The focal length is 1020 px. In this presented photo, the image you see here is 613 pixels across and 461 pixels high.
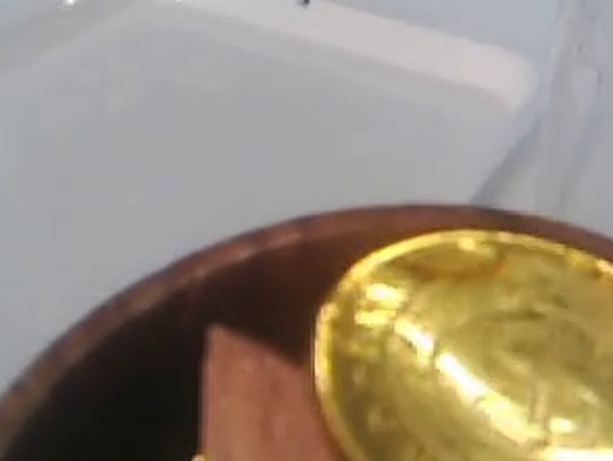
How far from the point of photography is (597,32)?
142 millimetres

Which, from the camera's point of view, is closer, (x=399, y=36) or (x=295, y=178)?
(x=295, y=178)

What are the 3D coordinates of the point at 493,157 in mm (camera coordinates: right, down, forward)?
(56, -22, 303)

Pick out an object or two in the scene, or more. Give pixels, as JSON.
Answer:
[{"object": "gold coin", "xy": [543, 405]}]

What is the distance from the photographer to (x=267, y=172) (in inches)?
11.88

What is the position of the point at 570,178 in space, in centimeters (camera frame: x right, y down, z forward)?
(4.2, -0.8, 16.0)

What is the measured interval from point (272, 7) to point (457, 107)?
8.7 centimetres

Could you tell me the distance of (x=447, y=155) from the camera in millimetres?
307

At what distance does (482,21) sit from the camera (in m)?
0.379

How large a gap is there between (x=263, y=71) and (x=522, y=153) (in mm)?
96

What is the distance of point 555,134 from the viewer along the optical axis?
16.5 cm

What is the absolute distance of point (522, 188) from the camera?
29.1 centimetres

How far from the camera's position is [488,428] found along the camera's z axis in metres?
0.077

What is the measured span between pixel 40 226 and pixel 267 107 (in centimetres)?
8.5

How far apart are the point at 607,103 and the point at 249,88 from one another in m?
0.209

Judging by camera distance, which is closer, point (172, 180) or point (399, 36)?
point (172, 180)

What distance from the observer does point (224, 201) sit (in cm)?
29.0
